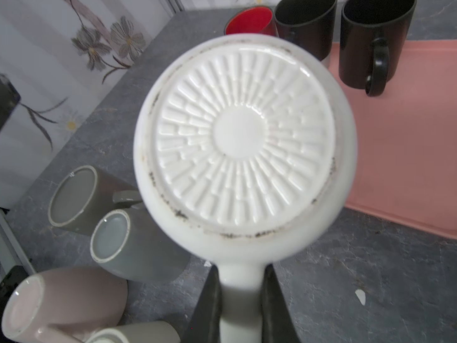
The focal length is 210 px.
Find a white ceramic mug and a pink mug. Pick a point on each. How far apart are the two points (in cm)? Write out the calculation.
White ceramic mug: at (133, 248), depth ≈ 22.1 cm
Pink mug: at (66, 302), depth ≈ 23.8 cm
Difference across the image ≈ 10.5 cm
Depth difference = 23.8 − 22.1 = 1.7 cm
Total distance = √(difference across the image² + depth difference²) = √(10.5² + 1.7²) = 10.6 cm
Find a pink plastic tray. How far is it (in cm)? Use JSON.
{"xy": [425, 184], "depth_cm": 24.2}
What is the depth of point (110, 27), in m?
0.602
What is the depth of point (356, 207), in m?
0.252
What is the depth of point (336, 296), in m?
0.224
